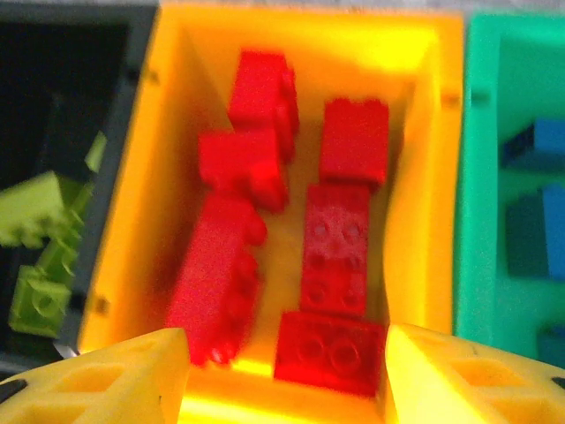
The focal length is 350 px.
Prompt: Going sideways from the left border of the picture to the lime green lego located at (40, 300), would the path cross the blue lego located at (536, 149)'s horizontal position?
(A) yes (B) no
Response: B

Prompt: If the lime green lego located at (40, 300) were turned to face the blue lego located at (536, 149), would it be facing to the left or right in the photo?
(A) right (B) left
Response: A

Prompt: In a 1x2 grid whose cells are indexed by increasing x, which cell contains the yellow-orange bin located at (399, 57), column 0 or column 1?
(A) column 1 (B) column 0
Response: A

